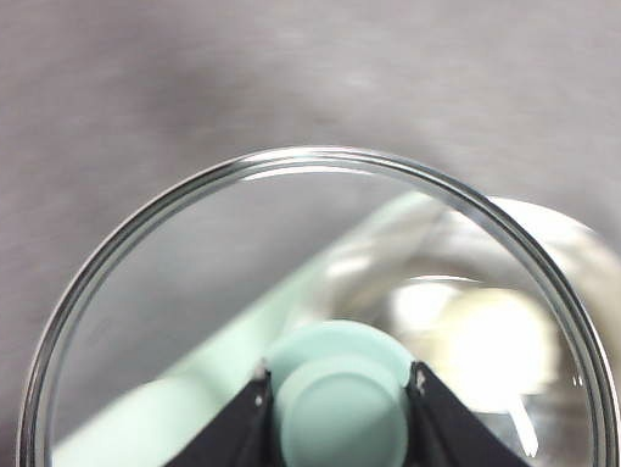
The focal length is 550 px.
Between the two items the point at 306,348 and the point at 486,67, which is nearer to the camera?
the point at 306,348

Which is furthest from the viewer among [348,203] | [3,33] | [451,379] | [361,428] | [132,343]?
[3,33]

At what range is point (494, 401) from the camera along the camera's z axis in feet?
0.789

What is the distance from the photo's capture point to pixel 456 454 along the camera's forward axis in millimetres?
83

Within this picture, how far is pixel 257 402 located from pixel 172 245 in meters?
0.281

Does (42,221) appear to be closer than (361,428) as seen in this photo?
No

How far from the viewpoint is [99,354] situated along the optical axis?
1.154 ft

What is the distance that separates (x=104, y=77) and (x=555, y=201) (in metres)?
0.330

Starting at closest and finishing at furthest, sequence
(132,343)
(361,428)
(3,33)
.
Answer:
(361,428) < (132,343) < (3,33)

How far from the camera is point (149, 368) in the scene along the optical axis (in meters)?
0.349

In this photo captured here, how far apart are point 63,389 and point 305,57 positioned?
0.275 meters

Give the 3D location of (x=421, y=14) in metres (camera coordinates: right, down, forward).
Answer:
(0.085, -0.166, 0.422)

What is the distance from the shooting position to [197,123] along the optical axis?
394 mm

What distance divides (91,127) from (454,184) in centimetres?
29.9

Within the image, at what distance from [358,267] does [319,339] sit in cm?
11.7

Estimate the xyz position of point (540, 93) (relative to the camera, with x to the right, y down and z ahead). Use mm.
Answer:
(170, -104, 407)

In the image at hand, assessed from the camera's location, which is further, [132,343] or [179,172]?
[179,172]

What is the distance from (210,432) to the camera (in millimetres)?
93

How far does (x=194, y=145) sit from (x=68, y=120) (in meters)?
0.086

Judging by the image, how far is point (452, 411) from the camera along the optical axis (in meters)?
0.096

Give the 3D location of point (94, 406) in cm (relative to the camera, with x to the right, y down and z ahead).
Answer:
(-13.2, 10.6, 34.4)

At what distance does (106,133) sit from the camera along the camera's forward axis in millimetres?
391

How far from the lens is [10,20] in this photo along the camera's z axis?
41.3cm
